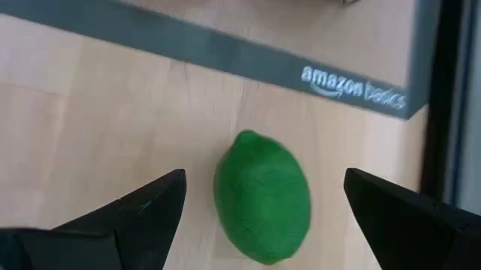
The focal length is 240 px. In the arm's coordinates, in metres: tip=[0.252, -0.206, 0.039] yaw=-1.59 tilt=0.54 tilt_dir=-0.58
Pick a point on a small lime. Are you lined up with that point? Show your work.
Small lime: at (262, 196)
Going straight down, the gripper lands at: (264, 177)
Error right in the picture: about -0.001 m
Error up in the picture: about -0.008 m
Picture right, in the arm's axes = (cos(yaw), sin(yaw)) = (cos(-1.59), sin(-1.59)) = (-0.019, -1.000)
Picture up, in the arm's axes = (-sin(yaw), cos(yaw)) = (1.000, -0.019)
Move = error right * picture right + error up * picture up = -0.001 * (-0.019, -1.000) + (-0.008) * (1.000, -0.019) = (-0.008, 0.001) m
Goal = tip + move = (0.252, -0.206) + (-0.008, 0.001) = (0.244, -0.205) m
Distance to move = sqrt((-0.008)^2 + 0.001^2) = 0.008 m
Lined up (within 0.02 m)? 0.008 < 0.02, so yes
